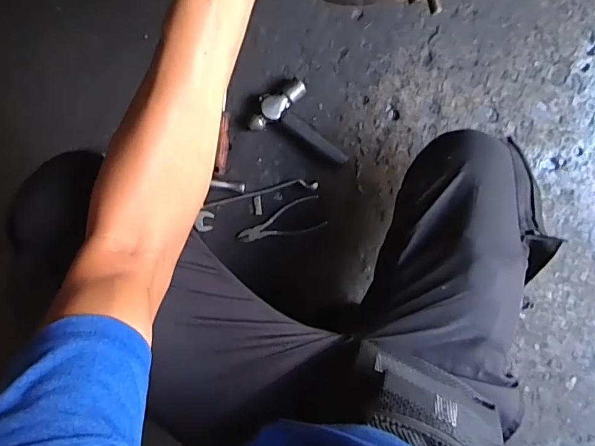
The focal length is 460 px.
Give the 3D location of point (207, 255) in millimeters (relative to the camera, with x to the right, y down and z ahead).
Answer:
(-96, 35, 494)

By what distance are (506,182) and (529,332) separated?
385 millimetres

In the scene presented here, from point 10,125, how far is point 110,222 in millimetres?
756

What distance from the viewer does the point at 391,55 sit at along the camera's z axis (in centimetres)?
78.3

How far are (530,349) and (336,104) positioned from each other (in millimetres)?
556

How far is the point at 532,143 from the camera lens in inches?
31.37

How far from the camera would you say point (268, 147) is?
2.602 ft

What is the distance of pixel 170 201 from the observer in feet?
1.234

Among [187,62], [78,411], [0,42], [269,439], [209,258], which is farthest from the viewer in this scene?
[0,42]

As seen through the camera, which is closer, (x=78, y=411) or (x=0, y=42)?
(x=78, y=411)

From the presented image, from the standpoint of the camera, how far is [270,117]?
2.467 feet

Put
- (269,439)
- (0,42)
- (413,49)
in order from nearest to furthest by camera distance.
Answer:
(269,439) → (413,49) → (0,42)

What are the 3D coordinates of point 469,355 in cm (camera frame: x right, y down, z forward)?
(19.2, 14.9, 52.3)

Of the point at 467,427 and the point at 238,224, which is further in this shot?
the point at 238,224

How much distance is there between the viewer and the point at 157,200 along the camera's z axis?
368 mm

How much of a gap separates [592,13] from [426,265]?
56.2 cm

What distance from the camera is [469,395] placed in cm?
47.8

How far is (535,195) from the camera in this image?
602 millimetres

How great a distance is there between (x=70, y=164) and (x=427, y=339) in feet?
1.344

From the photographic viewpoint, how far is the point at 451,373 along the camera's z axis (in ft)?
1.678

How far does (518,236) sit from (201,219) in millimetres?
487

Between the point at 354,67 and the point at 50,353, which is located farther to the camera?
the point at 354,67

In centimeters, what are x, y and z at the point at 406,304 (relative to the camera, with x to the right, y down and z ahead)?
(12.4, 9.3, 53.0)
